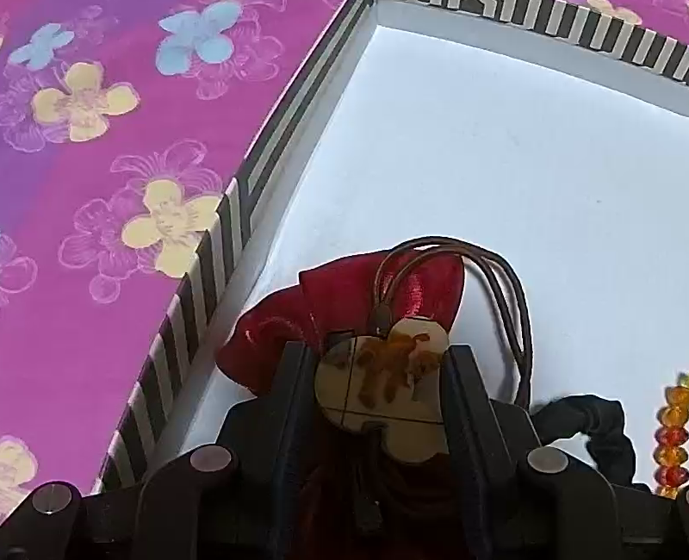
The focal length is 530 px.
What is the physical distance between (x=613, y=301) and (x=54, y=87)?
234mm

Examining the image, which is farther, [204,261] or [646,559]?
[204,261]

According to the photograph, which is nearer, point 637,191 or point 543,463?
point 543,463

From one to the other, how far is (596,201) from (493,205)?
0.042 m

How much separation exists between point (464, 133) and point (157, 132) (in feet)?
0.396

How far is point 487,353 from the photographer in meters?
0.154

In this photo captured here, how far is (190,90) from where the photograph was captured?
0.207 meters

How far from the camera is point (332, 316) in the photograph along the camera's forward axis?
140 mm

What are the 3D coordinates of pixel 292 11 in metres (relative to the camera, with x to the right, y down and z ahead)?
(-0.025, -0.122, 0.220)

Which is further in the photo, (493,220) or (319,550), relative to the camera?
(493,220)

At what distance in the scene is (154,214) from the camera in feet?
0.590

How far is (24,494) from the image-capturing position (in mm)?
134

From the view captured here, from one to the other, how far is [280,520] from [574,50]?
0.211 metres

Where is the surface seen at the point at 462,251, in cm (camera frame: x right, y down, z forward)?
(3.7, -0.9, 16.3)

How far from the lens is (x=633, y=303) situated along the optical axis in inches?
6.33

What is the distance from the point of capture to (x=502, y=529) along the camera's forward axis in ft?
0.234

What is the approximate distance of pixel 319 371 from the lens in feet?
0.422

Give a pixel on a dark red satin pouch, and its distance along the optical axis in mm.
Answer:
(313, 315), 141 mm

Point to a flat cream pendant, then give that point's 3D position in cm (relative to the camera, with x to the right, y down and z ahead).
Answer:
(382, 382), at (0.9, 2.5, 12.6)
